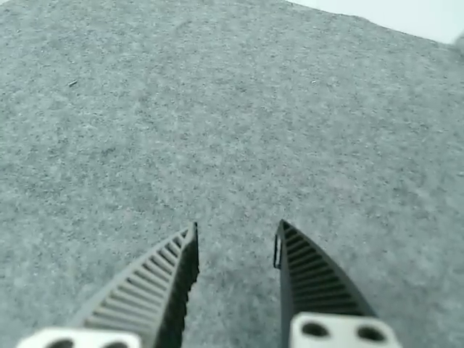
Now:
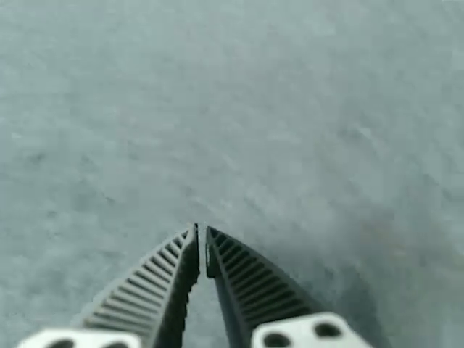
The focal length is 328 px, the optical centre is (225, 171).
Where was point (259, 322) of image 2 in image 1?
on the gripper
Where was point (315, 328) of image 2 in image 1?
on the gripper
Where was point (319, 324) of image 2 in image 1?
on the gripper
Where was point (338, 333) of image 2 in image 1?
on the gripper
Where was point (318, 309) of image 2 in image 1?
on the gripper
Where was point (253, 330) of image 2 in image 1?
on the gripper
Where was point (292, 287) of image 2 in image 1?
on the gripper
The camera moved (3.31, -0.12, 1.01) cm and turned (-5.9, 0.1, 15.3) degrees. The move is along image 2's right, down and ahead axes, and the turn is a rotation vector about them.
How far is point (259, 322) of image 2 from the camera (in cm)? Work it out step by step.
Match in image 1: it moves with the camera, so can't triangulate
Depth ≈ 7.9 cm
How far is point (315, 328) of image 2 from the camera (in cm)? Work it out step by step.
Match in image 1: it moves with the camera, so can't triangulate
Depth ≈ 7.3 cm
